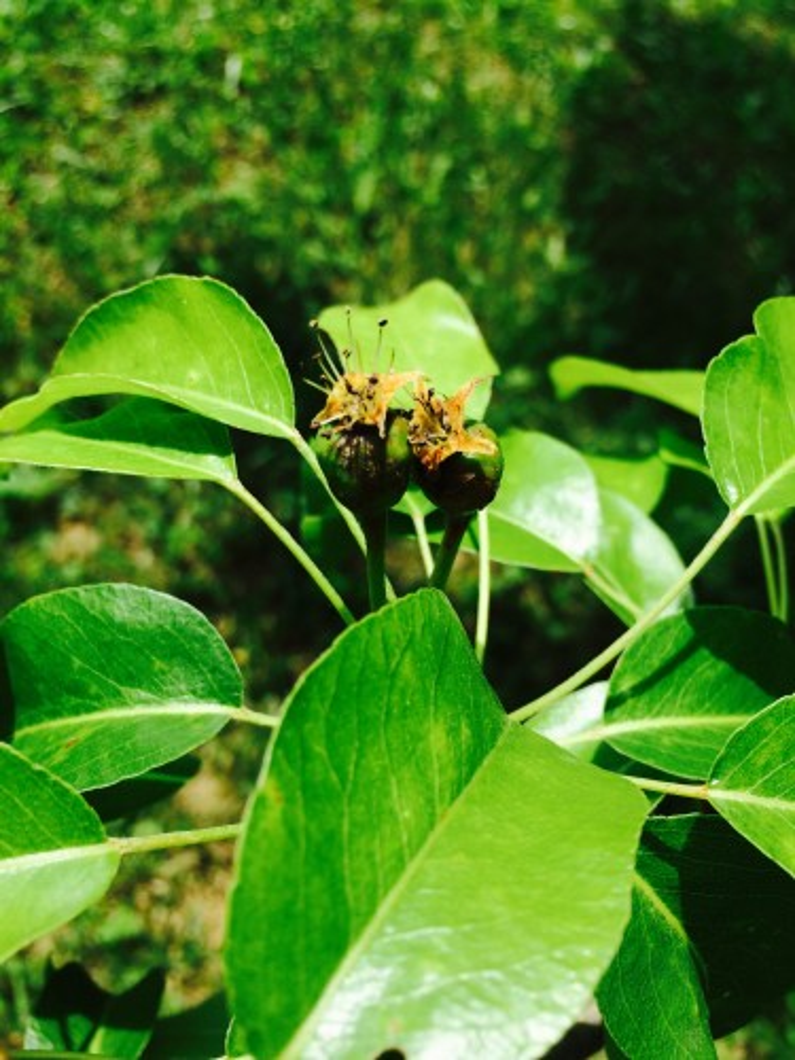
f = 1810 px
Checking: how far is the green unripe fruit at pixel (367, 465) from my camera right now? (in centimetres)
22.9 cm

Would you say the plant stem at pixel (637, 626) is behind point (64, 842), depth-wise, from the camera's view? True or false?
True

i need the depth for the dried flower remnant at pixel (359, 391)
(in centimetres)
23.1 cm

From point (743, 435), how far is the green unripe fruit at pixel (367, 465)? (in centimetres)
6.0 cm

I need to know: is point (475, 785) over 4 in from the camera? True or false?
True

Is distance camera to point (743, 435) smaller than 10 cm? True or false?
False

